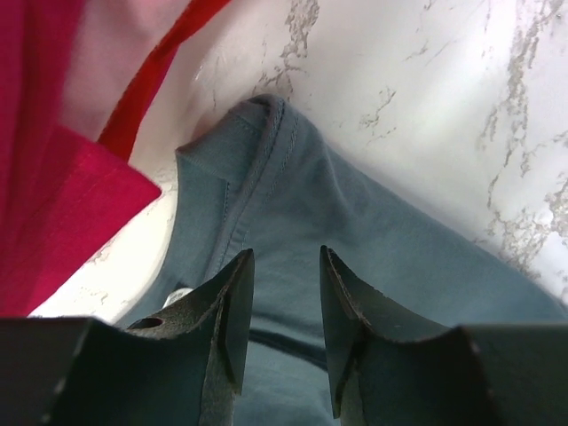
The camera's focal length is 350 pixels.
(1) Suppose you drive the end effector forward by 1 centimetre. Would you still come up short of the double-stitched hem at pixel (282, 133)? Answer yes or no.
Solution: Yes
